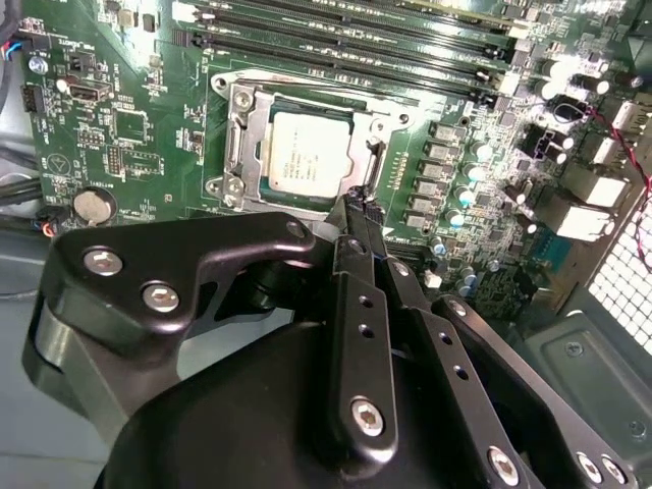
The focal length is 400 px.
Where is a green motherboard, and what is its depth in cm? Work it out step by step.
Position in the image: (186, 109)
Endpoints: (38, 158), (621, 158)
Apparent size = 621 - 38 = 583 px
Actual size ≈ 30.9 cm
Depth = focal length × actual size / apparent size = 400 × 30.9 / 583 = 21.2 cm
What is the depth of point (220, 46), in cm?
18.9
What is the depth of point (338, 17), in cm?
18.4
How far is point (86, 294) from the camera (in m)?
0.065
